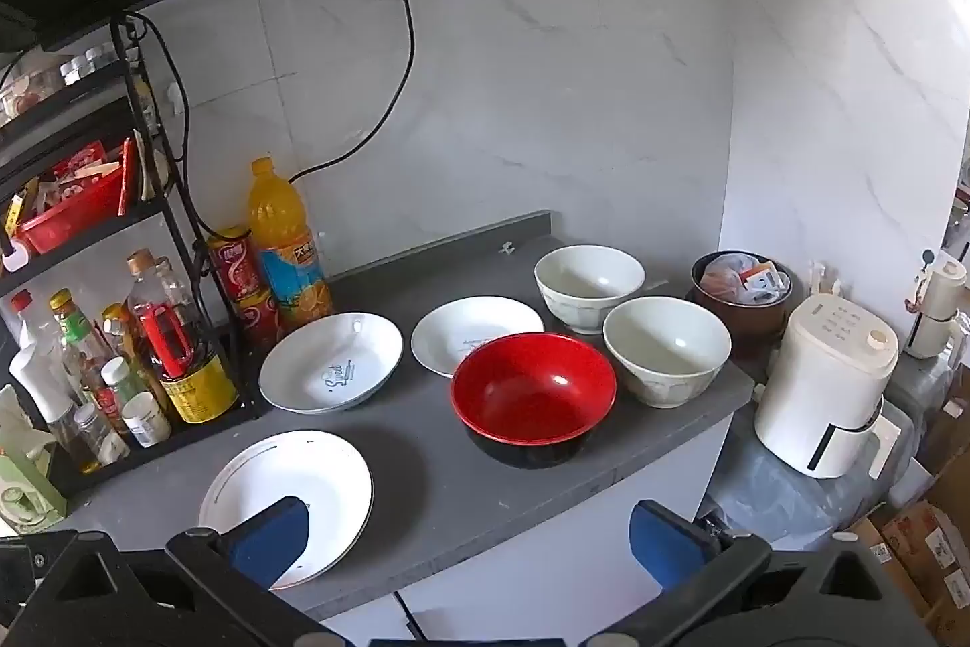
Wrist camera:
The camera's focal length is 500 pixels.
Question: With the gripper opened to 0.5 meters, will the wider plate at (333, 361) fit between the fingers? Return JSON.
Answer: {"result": true}

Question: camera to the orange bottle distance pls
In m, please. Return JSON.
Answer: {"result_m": 0.637}

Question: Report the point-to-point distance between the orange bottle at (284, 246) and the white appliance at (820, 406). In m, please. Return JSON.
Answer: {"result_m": 0.826}

